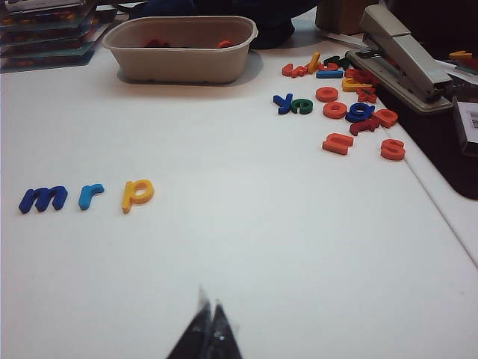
distance left right from fingers to the stapler at (x=405, y=69) in cm? No need to be exact. Roughly 17 cm right.
Along the approach axis only, how far from the fingertips to the stapler at (x=405, y=69) in cm? No need to be exact. Around 31 cm forward.
